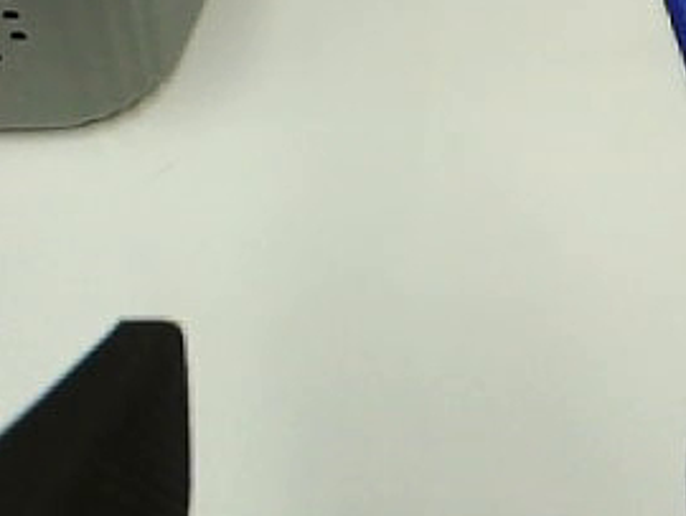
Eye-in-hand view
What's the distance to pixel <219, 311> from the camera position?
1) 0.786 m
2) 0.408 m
2) 0.408 m
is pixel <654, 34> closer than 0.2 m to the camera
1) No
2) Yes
1) No
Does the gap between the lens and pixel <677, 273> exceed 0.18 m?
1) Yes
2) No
1) Yes
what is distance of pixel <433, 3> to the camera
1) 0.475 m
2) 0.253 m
1) 0.475 m
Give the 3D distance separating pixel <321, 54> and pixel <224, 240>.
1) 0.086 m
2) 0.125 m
1) 0.086 m
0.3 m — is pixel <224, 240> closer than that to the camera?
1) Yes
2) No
2) No
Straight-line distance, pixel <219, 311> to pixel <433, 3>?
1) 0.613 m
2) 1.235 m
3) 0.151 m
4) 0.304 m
3) 0.151 m
